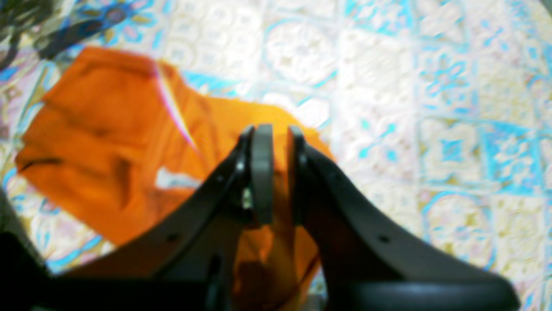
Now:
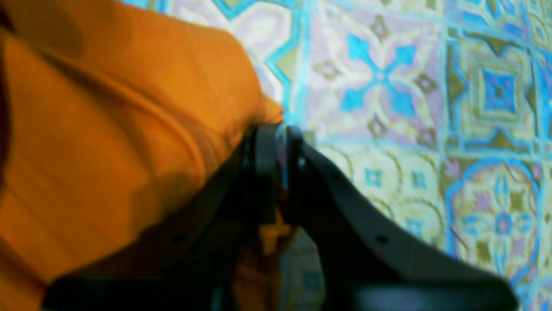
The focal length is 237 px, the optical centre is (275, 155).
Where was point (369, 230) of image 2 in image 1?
on the gripper
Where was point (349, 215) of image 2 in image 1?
on the gripper
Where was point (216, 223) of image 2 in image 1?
on the gripper
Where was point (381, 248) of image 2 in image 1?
on the gripper
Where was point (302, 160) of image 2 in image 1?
on the gripper
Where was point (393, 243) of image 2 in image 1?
on the gripper
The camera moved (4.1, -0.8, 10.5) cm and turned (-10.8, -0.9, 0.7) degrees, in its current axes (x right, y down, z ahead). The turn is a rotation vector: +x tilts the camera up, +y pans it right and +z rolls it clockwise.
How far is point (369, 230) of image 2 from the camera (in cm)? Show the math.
Match in image 1: it moves with the camera, so can't triangulate
Depth by eye ~ 6.0 cm
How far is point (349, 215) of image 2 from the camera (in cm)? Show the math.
Match in image 1: it moves with the camera, so can't triangulate
Depth by eye ~ 6.5 cm
